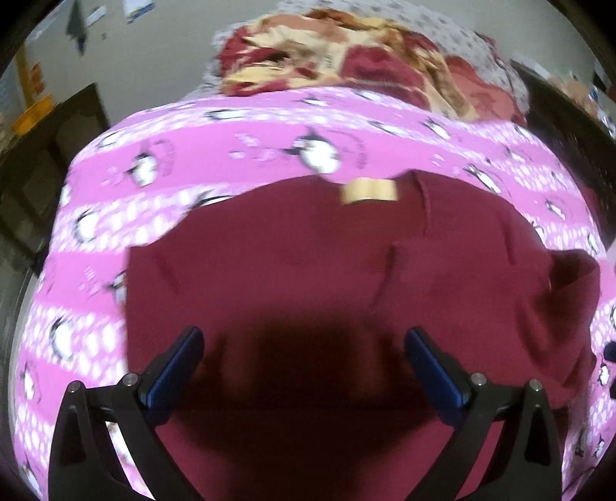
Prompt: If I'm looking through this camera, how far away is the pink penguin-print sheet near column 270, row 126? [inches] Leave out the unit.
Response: 8.3

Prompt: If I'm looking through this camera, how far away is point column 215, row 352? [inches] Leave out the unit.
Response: 5.2

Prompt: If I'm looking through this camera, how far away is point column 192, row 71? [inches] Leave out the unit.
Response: 33.0

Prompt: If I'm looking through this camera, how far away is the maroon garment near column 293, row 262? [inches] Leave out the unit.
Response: 6.9

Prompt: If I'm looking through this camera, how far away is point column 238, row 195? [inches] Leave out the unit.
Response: 7.7

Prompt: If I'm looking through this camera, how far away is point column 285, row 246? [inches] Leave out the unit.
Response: 7.1

